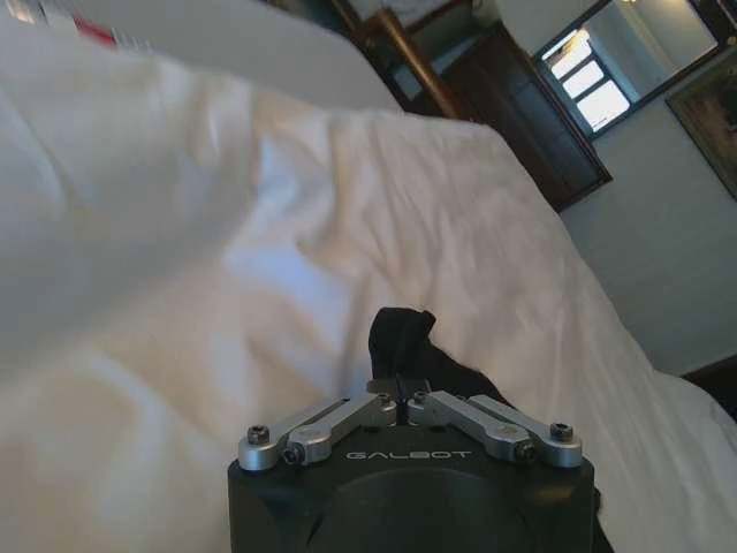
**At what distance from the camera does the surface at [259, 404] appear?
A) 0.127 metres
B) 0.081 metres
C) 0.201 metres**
C) 0.201 metres

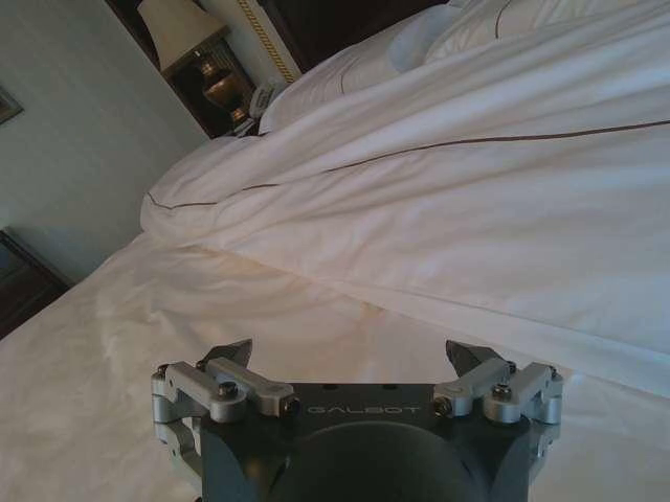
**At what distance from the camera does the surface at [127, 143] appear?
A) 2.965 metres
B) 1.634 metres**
A) 2.965 metres

